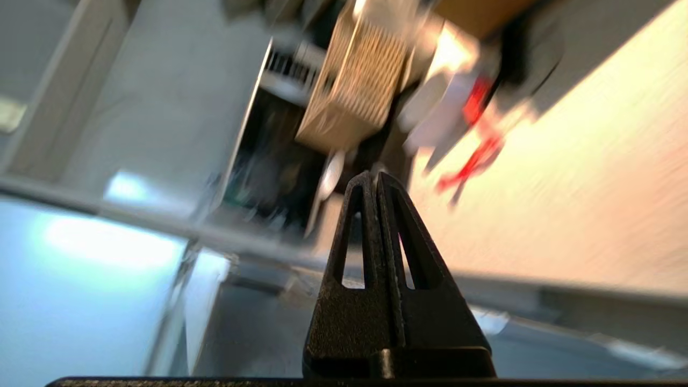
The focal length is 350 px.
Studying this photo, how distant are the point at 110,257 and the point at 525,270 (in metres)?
0.662

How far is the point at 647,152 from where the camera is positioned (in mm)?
323

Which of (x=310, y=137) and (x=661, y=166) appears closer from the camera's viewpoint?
(x=661, y=166)

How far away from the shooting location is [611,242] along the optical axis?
32.4 cm

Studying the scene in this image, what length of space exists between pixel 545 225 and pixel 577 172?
68 mm

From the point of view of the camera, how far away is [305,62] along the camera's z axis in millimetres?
1170

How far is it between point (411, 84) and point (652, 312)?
26.71 inches

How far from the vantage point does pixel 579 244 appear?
349mm

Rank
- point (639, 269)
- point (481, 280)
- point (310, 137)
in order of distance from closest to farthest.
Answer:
point (639, 269) < point (481, 280) < point (310, 137)

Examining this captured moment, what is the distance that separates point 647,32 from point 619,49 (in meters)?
0.026

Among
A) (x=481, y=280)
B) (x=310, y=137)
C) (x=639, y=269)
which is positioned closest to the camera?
(x=639, y=269)

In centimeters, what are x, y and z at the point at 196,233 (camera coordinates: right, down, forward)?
(-31.4, 8.3, 71.7)

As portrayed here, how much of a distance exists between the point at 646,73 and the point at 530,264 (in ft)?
0.749

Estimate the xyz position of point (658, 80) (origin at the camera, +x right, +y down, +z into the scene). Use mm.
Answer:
(307, -111, 337)

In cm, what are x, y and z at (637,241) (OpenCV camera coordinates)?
(26.0, 4.3, 30.5)

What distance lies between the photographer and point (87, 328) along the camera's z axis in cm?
57.7

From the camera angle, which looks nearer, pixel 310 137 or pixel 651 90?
pixel 651 90

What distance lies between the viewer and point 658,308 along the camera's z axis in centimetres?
28.0

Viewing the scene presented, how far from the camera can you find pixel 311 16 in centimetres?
127.5

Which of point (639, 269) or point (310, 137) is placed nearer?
point (639, 269)

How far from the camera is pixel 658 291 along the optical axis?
28.1 cm

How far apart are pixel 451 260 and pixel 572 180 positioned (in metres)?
0.195

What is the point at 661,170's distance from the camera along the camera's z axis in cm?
30.8
